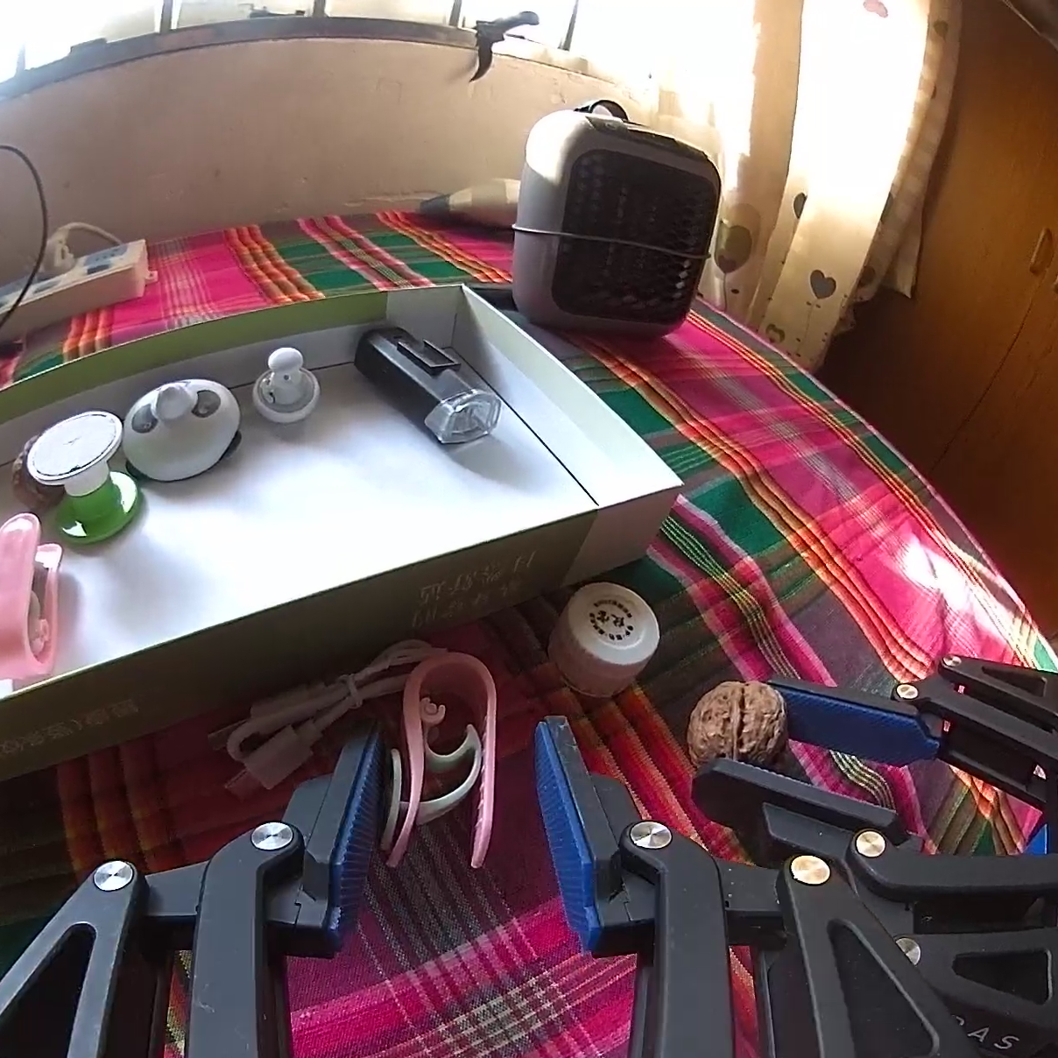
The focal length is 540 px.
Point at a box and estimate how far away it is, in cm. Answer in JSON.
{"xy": [344, 535], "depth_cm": 16.6}
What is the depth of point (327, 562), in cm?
15.8
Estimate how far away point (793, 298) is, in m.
0.656
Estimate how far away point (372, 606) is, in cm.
12.2
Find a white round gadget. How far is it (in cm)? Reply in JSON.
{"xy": [602, 646], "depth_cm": 13.2}
